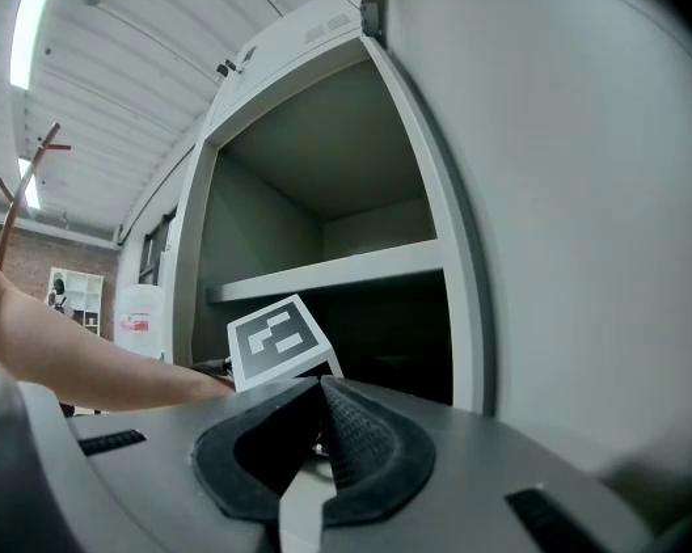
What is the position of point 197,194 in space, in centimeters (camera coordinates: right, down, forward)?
(-18.8, -10.7, 20.1)

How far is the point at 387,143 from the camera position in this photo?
0.30 m

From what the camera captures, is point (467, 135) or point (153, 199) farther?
point (153, 199)

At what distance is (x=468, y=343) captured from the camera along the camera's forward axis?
0.219ft

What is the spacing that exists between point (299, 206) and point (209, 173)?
0.27 m

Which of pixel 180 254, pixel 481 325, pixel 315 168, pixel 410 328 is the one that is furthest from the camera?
pixel 410 328

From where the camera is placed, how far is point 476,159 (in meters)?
0.07

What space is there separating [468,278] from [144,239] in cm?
428.9

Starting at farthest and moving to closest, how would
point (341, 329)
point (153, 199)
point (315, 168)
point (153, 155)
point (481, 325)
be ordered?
point (153, 199) > point (153, 155) > point (341, 329) > point (315, 168) > point (481, 325)

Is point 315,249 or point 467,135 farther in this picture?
point 315,249

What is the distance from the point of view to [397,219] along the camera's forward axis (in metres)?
0.51

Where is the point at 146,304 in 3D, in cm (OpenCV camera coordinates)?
(-114.7, 16.3, 80.4)

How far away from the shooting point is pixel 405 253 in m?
0.14

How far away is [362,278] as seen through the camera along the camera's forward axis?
0.15 metres

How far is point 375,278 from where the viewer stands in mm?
148

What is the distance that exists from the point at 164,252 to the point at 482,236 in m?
3.15

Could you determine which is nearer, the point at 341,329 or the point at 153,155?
the point at 341,329

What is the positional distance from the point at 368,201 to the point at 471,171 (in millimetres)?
438

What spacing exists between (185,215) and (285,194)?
10.24 inches

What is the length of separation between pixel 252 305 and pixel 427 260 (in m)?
0.26

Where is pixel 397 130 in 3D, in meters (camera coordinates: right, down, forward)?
(0.087, -0.230, 0.273)

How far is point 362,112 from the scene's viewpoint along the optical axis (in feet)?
0.76

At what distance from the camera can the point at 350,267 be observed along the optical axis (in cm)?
15.5
